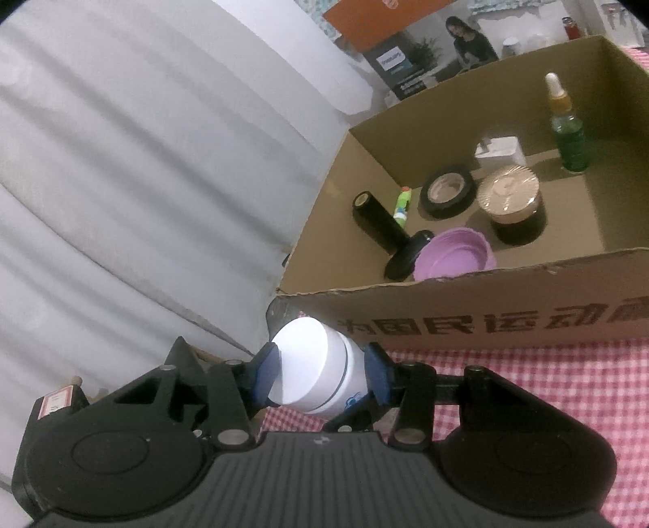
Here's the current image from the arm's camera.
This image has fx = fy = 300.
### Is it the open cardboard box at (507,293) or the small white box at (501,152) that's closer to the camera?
the open cardboard box

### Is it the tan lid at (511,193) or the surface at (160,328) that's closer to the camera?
the tan lid at (511,193)

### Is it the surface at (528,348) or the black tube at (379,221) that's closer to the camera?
the surface at (528,348)

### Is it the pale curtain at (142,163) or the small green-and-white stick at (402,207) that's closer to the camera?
the small green-and-white stick

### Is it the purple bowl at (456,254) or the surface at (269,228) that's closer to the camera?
the purple bowl at (456,254)

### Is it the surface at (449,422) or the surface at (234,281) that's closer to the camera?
the surface at (449,422)

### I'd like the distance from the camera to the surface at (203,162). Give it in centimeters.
approx. 109.0 cm

